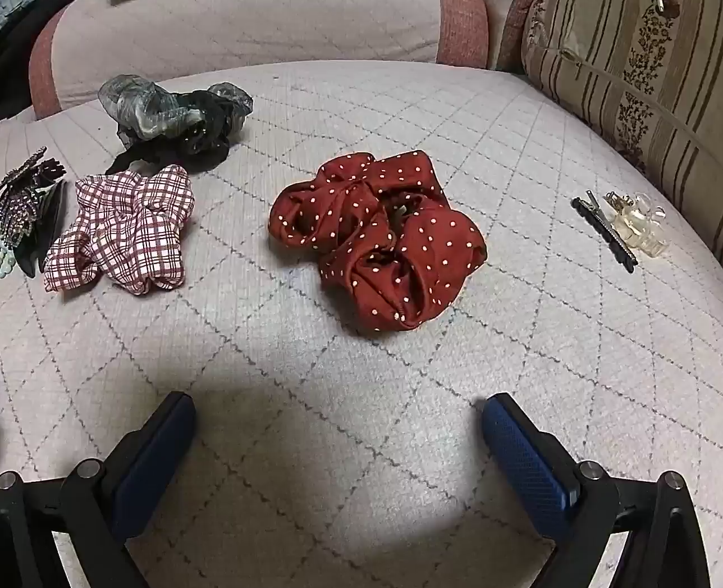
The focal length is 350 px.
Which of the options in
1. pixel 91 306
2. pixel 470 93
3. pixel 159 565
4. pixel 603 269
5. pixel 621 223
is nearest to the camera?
pixel 159 565

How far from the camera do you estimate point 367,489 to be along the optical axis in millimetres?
93

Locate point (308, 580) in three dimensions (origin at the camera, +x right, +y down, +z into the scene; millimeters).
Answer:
(-14, 82, 73)

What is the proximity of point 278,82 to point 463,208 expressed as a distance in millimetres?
251

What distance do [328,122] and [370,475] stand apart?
0.236m

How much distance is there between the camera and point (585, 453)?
0.099m

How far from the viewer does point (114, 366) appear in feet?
0.359

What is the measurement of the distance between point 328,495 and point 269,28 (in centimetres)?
52.4

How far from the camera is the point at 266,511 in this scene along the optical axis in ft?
0.282

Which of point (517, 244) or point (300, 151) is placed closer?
point (517, 244)

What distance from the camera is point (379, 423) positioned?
107 millimetres

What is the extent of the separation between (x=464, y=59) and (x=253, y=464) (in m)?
0.587

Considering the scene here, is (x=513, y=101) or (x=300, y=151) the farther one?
(x=513, y=101)

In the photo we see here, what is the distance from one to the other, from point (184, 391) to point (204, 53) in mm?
487

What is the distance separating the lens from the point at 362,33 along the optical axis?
1.291 ft

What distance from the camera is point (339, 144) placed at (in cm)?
21.8

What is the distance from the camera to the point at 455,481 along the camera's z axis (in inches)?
3.75

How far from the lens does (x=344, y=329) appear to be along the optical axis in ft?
0.425

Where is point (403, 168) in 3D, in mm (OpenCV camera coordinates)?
(19, -55, 145)

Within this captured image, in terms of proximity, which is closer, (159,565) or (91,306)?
(159,565)

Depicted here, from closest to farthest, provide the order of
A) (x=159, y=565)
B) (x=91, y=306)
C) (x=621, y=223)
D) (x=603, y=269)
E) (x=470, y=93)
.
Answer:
(x=159, y=565), (x=91, y=306), (x=603, y=269), (x=621, y=223), (x=470, y=93)

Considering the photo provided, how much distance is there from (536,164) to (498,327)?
0.168 meters

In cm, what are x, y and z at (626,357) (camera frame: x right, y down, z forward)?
(12.6, 2.9, 12.6)
